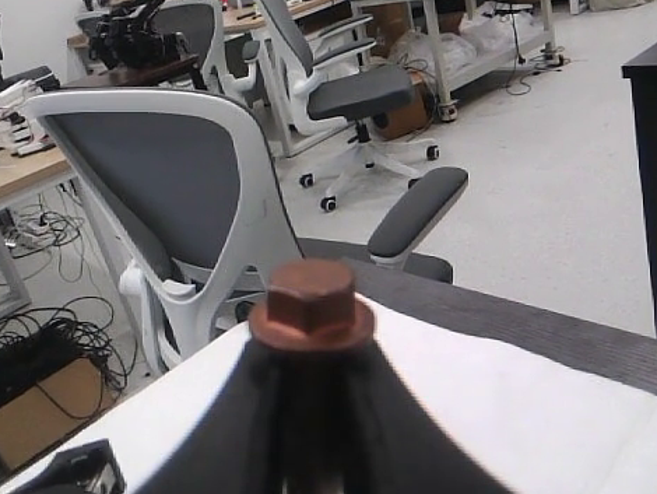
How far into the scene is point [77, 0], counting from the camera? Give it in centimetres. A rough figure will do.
It's roughly 435 cm from the lens.
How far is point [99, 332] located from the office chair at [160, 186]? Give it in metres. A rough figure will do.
I'd say 1.05 m.
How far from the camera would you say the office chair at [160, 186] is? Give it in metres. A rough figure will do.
The depth is 1.12 m.
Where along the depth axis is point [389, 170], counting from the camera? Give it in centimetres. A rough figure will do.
297 cm.
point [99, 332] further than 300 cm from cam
No.
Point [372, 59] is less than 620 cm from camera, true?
Yes.
